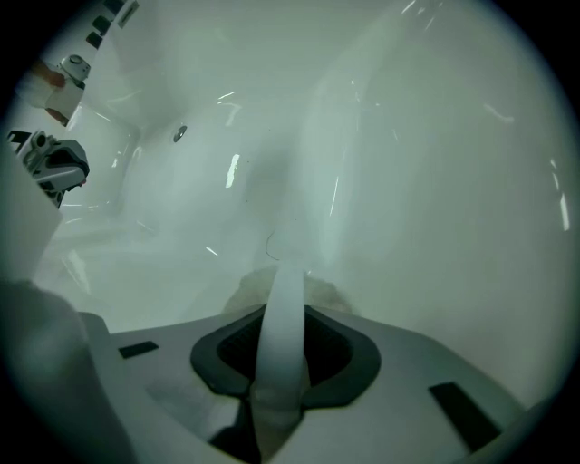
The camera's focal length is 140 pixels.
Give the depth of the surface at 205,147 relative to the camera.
29.8 centimeters

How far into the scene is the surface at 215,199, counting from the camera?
27.4 centimeters

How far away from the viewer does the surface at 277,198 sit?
24.4 centimeters

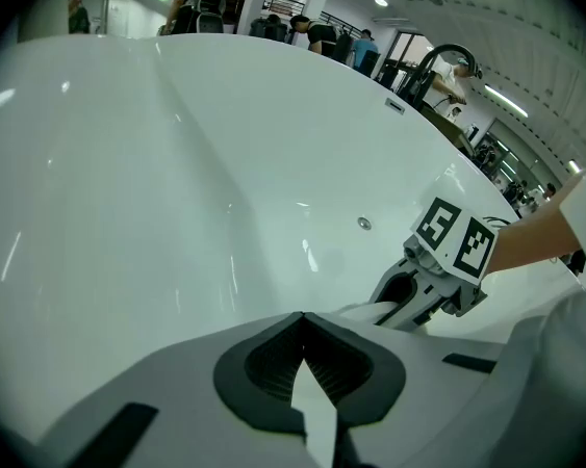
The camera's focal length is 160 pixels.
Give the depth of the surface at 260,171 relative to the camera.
44.1 centimeters

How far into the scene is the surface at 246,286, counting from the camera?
33.1 centimeters

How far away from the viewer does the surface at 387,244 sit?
56.0 centimeters

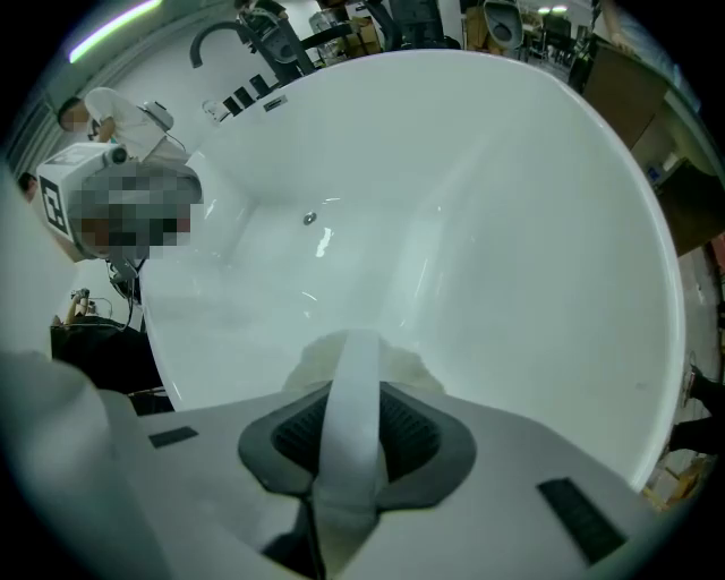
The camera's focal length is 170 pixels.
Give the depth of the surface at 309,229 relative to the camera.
69.0 centimeters

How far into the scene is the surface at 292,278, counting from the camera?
64.3 centimeters

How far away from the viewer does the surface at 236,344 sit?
63.3 centimeters

